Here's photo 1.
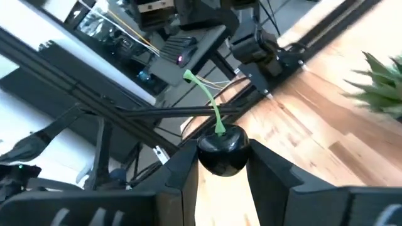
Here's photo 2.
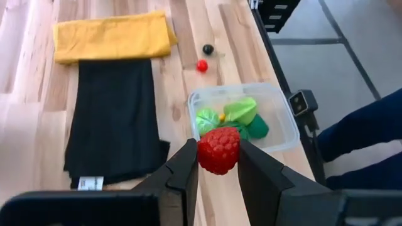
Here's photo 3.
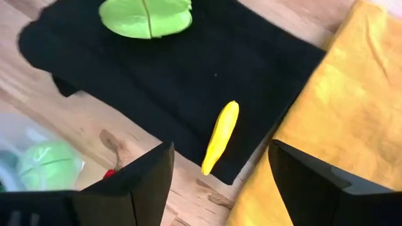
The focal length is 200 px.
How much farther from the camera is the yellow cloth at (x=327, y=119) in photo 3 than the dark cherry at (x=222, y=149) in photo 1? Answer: 7.5cm
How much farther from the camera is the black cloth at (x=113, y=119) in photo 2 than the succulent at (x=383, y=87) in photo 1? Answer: 12.6cm
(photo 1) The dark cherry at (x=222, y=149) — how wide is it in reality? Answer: 2.6cm
